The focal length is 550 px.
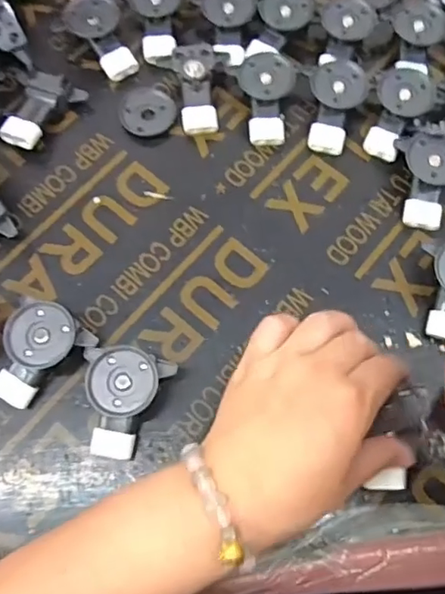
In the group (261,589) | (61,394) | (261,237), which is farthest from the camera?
(261,237)

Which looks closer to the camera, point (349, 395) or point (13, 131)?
point (349, 395)

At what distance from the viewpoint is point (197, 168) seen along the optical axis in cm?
42.2

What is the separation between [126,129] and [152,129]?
0.068 feet

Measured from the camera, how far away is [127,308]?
385 mm

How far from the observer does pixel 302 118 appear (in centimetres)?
44.1

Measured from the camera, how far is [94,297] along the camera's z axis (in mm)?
388

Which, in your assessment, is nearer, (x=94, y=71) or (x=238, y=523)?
(x=238, y=523)

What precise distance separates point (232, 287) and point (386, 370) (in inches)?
5.16

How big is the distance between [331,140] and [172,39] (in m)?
0.156

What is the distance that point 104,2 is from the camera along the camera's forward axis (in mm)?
442

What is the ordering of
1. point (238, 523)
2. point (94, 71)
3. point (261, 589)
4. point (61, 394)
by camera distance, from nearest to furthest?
point (238, 523)
point (261, 589)
point (61, 394)
point (94, 71)

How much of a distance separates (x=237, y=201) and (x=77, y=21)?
0.640ft

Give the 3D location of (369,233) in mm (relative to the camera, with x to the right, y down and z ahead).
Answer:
(109, -47, 401)

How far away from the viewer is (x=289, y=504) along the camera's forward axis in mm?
258

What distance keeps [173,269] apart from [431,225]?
0.191 metres

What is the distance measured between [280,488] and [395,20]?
38.0cm

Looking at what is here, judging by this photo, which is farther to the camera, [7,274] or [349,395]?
[7,274]

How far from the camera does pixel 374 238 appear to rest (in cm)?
40.0

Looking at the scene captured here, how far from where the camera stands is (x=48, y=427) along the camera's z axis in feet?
1.170

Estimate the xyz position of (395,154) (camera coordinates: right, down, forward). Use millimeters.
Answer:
(131, -108, 412)

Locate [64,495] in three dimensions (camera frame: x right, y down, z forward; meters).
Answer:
(-0.098, 0.124, 0.343)

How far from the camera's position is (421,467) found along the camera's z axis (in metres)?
0.346
